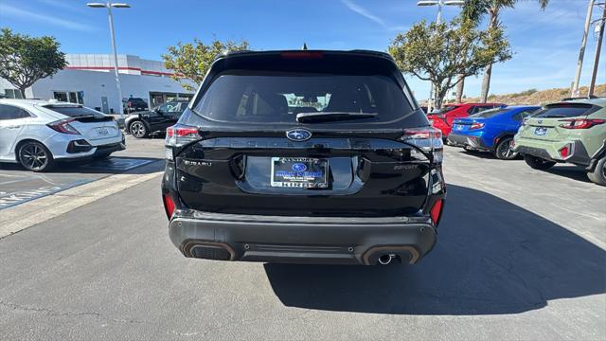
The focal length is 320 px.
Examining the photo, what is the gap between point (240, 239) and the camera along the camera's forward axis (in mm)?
2066

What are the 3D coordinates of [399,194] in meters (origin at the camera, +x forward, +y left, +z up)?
(2.08, -0.63, -0.16)

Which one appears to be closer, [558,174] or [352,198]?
[352,198]

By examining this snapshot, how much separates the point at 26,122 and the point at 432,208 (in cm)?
816

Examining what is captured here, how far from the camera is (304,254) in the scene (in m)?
2.09

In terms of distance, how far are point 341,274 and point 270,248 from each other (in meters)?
1.10

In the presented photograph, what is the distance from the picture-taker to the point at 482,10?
21.2 meters

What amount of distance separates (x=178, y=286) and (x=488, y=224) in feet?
12.4

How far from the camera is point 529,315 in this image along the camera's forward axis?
7.79ft

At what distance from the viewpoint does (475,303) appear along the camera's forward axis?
2.51 meters

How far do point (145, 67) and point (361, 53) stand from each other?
198 feet

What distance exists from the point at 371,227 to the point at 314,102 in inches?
40.2

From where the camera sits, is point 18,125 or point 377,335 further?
point 18,125

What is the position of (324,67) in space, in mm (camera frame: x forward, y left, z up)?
(2412, -162, 781)

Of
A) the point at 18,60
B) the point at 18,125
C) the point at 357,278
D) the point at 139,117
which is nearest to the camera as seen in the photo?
the point at 357,278

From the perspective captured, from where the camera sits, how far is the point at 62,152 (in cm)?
666

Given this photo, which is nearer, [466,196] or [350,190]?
[350,190]

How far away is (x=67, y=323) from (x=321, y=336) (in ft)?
5.87

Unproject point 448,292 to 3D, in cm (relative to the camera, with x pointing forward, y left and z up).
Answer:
(265, -122, -102)

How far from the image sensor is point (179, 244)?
2168 mm

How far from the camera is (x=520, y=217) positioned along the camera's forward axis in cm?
443

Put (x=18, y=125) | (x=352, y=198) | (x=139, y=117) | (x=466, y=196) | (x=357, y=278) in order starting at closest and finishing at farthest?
(x=352, y=198)
(x=357, y=278)
(x=466, y=196)
(x=18, y=125)
(x=139, y=117)

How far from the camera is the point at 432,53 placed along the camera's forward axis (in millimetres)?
18031
